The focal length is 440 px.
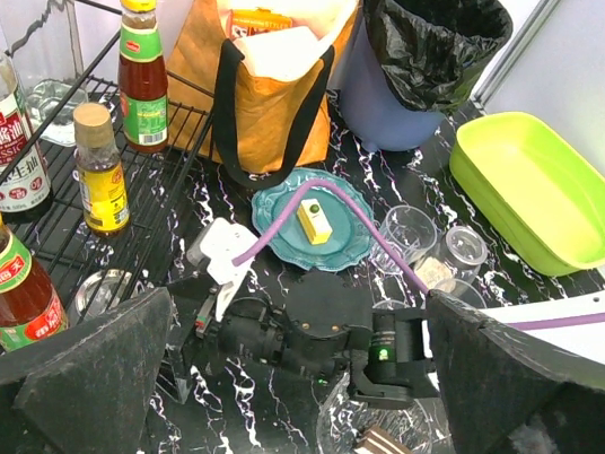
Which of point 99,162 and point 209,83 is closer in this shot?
point 99,162

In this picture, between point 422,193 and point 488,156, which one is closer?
point 422,193

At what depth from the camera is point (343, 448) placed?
0.539 m

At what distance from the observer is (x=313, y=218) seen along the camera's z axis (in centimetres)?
68.0

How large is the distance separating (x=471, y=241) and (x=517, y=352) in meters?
0.607

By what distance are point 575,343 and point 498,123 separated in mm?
724

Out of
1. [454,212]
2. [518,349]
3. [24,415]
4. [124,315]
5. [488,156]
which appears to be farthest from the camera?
[488,156]

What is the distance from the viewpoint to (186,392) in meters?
0.405

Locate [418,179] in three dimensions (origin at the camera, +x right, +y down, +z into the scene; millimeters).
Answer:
(226, -94, 865)

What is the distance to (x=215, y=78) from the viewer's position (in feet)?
1.913

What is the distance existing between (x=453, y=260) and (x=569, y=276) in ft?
1.103

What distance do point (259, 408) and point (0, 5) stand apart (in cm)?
50.1

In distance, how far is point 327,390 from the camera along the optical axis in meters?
0.577

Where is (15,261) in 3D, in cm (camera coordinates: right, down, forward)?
(-18.6, 2.2, 28.1)

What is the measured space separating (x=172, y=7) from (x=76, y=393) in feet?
2.453

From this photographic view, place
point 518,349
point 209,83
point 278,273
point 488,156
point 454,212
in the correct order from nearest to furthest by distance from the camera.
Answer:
point 518,349, point 209,83, point 278,273, point 454,212, point 488,156

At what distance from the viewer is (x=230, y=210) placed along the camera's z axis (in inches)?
27.81

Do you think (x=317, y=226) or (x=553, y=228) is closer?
(x=317, y=226)

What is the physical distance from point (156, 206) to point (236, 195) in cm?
12.8

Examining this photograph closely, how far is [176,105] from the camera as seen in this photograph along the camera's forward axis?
2.075ft

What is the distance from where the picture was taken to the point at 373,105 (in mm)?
787

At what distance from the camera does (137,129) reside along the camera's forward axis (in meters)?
0.513

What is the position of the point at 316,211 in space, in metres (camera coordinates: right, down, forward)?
(0.022, -0.023, 0.689)
